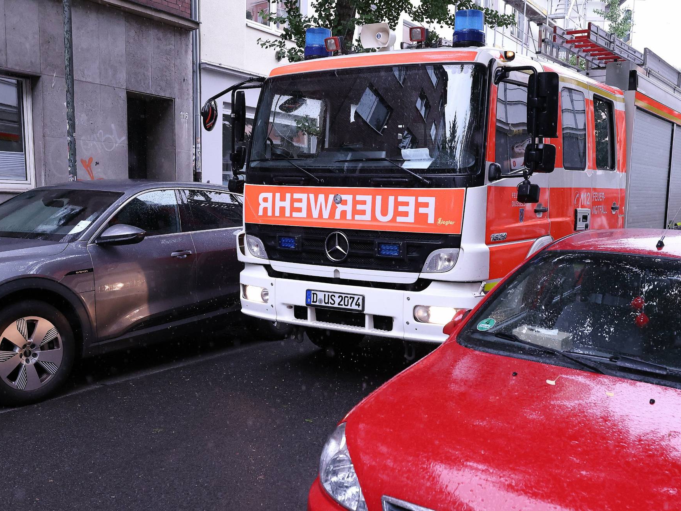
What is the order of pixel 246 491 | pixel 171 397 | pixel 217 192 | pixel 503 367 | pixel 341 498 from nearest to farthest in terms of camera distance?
1. pixel 341 498
2. pixel 503 367
3. pixel 246 491
4. pixel 171 397
5. pixel 217 192

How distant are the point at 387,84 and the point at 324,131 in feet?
2.08

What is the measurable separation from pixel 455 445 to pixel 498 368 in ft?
2.25

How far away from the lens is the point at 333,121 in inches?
210

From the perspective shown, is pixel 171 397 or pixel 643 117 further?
pixel 643 117

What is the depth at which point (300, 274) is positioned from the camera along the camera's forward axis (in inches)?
208

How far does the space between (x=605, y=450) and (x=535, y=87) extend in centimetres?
327

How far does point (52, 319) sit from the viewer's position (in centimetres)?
496

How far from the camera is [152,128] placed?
14438 millimetres

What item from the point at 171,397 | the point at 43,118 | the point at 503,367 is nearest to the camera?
the point at 503,367

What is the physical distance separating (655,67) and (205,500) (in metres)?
8.61

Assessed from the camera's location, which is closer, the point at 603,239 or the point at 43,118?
the point at 603,239

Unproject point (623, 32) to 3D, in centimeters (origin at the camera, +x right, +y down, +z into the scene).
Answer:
(1402, -1107, 3252)

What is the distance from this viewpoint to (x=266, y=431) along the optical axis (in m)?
4.34

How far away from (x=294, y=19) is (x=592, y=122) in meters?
6.23

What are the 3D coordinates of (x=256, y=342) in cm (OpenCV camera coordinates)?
(-89, 91, 700)

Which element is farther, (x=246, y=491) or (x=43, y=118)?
(x=43, y=118)

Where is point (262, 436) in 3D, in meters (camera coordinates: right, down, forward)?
(-0.50, 1.16, 4.27)

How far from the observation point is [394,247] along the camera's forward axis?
486cm

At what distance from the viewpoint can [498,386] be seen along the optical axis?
8.36 feet

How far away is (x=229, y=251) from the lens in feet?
21.3

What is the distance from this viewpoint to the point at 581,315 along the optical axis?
3021 millimetres

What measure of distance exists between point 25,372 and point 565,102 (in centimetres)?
496
